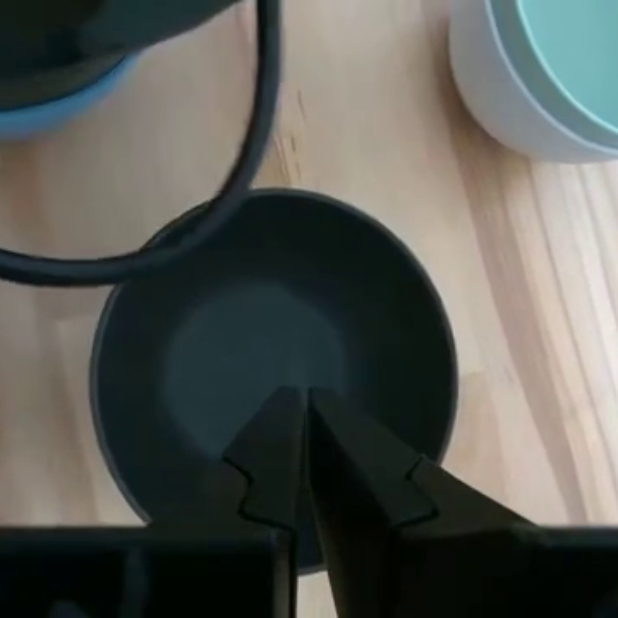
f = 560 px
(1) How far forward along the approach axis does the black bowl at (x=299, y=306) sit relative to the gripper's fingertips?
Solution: About 16.2 cm along the axis.
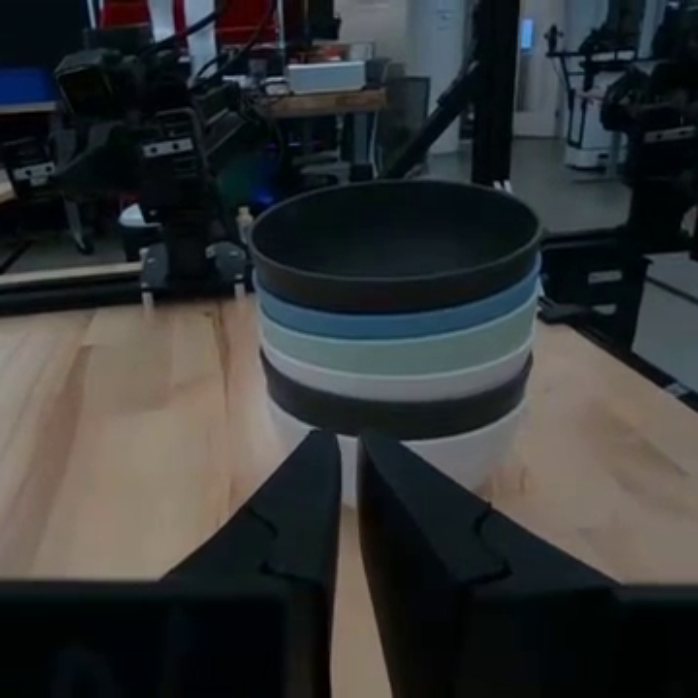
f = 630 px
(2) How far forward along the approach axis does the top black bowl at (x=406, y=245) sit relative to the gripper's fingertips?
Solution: About 28.8 cm along the axis.
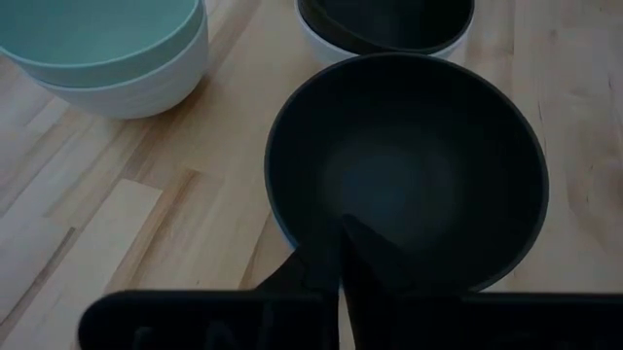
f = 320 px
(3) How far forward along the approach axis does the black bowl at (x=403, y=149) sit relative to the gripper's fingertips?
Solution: About 12.2 cm along the axis.
